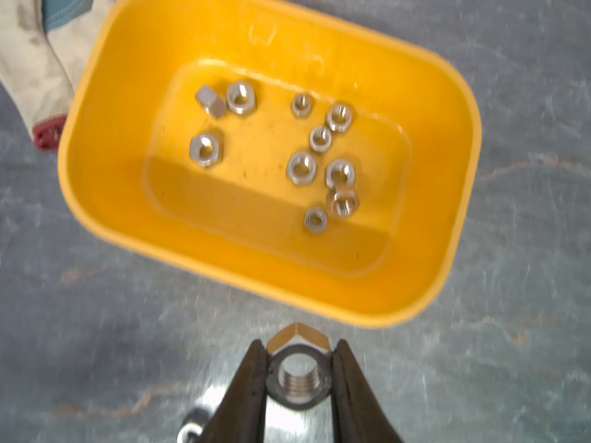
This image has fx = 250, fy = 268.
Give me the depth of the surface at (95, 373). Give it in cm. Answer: 20.3 centimeters.
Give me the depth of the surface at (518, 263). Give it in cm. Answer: 21.5 centimeters.
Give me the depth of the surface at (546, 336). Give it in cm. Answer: 21.3 centimeters.
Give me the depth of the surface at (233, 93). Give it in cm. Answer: 20.6 centimeters.
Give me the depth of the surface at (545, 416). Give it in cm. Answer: 21.0 centimeters.
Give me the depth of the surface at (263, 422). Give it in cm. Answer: 8.8 centimeters.
